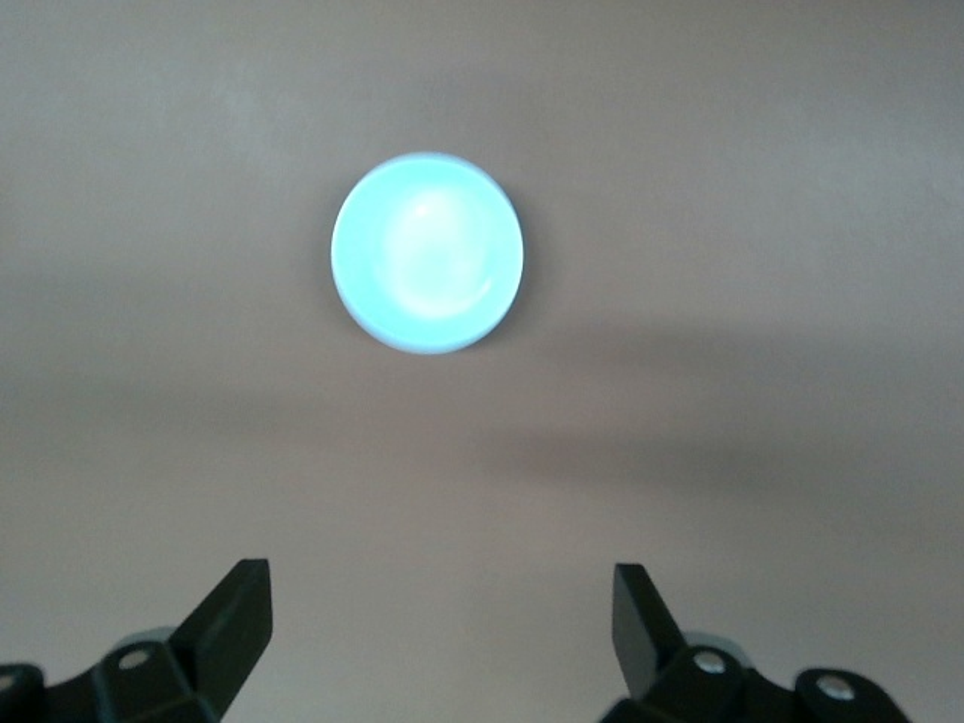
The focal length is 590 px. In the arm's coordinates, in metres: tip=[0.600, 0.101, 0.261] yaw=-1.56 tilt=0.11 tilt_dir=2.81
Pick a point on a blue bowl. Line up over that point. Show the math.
Blue bowl: pixel (427, 240)
Going straight down, the gripper lands at: (480, 368)
Offset right in the picture ~ -0.035 m
Offset up in the picture ~ 0.091 m
Picture right, in the arm's axes = (cos(yaw), sin(yaw)) = (cos(-1.56), sin(-1.56)) = (0.011, -1.000)
Picture up, in the arm's axes = (-sin(yaw), cos(yaw)) = (1.000, 0.011)
Move = offset right * picture right + offset up * picture up = -0.035 * (0.011, -1.000) + 0.091 * (1.000, 0.011) = (0.091, 0.036) m
New position = tip + move = (0.600, 0.101) + (0.091, 0.036) = (0.691, 0.137) m
Length of the move = sqrt(0.091**2 + 0.036**2) = 0.098 m
Lined up before the move (within 0.02 m)? 0.098 >= 0.02, so no
